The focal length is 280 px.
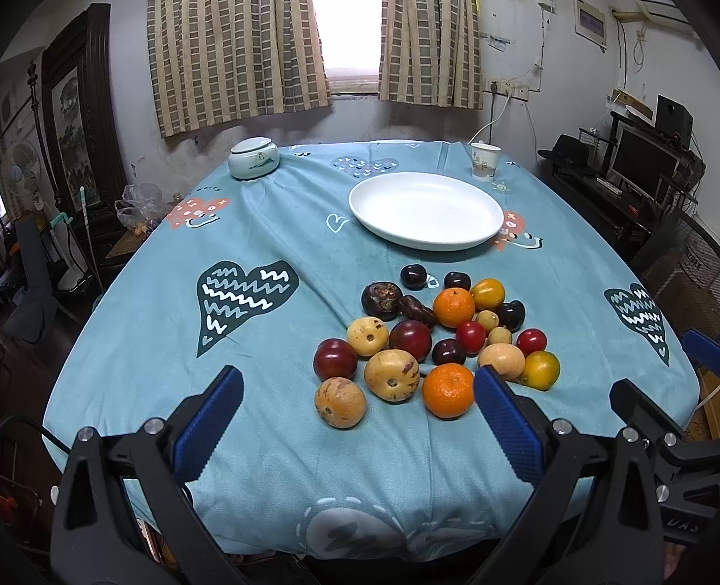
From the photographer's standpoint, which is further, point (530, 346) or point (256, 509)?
point (530, 346)

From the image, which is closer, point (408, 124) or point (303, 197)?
point (303, 197)

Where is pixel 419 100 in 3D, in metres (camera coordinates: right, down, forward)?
(0.248, -0.783, 0.948)

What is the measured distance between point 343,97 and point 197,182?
2.859ft

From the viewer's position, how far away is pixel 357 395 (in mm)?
207

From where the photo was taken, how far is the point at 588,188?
0.91 m

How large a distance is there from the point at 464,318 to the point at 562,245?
0.940 ft

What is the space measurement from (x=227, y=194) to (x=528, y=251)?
61.8cm

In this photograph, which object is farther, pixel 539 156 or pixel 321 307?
pixel 539 156

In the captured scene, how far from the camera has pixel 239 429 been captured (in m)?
0.21

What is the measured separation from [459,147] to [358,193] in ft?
1.57

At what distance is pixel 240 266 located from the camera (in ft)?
1.21

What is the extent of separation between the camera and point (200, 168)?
1.20 meters

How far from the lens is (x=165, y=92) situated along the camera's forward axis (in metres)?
0.85

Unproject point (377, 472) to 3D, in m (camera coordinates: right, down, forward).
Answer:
(0.013, 0.134, 0.179)

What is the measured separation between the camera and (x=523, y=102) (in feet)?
3.30

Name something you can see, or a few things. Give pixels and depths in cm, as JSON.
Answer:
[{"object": "paper cup", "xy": [485, 161], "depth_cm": 54.6}, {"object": "plate", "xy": [426, 211], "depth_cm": 46.1}, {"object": "blue cloth", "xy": [274, 454], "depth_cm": 18.9}, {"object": "lidded ceramic jar", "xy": [254, 159], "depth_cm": 59.6}]

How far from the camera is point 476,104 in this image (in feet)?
3.14
